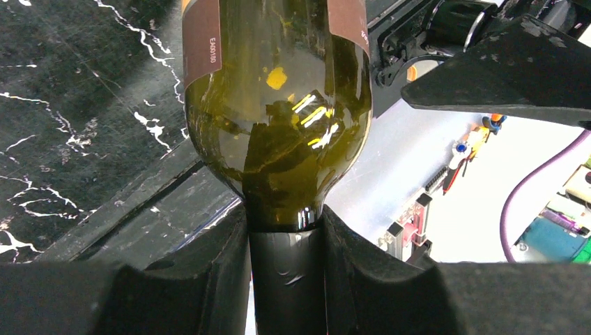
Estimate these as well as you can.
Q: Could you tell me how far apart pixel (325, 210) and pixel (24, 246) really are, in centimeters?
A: 23.0 cm
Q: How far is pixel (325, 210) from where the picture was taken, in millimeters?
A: 124 mm
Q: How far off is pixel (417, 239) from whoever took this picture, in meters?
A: 0.889 m
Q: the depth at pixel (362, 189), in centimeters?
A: 52.0 cm
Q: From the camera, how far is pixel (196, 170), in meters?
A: 0.284 m
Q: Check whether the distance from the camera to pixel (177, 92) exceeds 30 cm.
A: No
